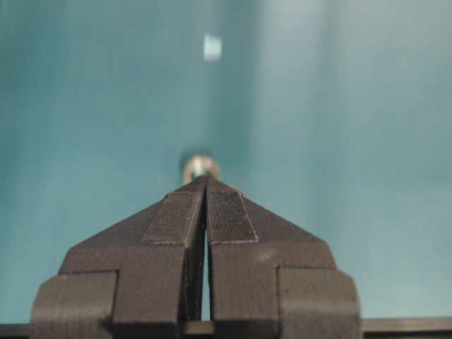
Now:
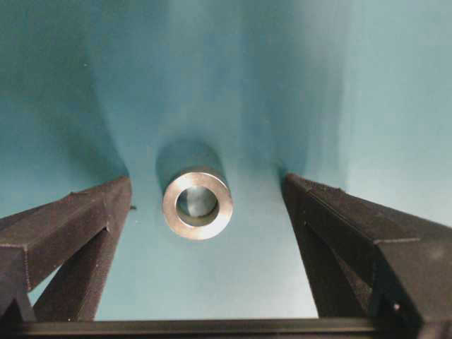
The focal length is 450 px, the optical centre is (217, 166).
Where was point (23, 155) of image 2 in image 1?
[105, 136]
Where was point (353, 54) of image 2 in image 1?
[283, 97]
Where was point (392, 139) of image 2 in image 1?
[305, 142]
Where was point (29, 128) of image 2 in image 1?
[111, 122]
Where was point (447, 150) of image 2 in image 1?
[335, 150]
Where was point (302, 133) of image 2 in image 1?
[257, 136]
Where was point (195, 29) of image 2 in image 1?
[203, 79]
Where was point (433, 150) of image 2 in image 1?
[327, 149]
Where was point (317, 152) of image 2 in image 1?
[265, 147]
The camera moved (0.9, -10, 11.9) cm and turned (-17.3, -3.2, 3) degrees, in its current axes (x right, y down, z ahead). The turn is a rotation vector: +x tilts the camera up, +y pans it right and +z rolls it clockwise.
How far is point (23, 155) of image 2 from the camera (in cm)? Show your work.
Match in image 1: (105, 136)
Lens distortion: small
Corrected for the turn = (105, 136) rotated by (17.3, 3.2, -3) degrees = (120, -1)
Parallax in y = -1 - 155 = -156 px
Pixels from centre = -1 - 166 = -167 px
Depth = (focal length × move down - pixels from centre × move ahead) / parallax = (450 × (-10) - (-167) × 11.9) / (-156) = (-4500 - (-1987.3)) / (-156) = -2512.7 / (-156) = 16.1 cm
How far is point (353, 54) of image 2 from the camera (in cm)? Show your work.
Match in image 1: (283, 97)
Lens distortion: small
Corrected for the turn = (283, 97) rotated by (17.3, 3.2, -3) degrees = (309, -60)
Parallax in y = -60 - 54 = -114 px
Pixels from centre = -60 - 166 = -226 px
Depth = (focal length × move down - pixels from centre × move ahead) / parallax = (450 × (-10) - (-226) × 11.9) / (-114) = (-4500 - (-2689.4)) / (-114) = -1810.6 / (-114) = 15.9 cm
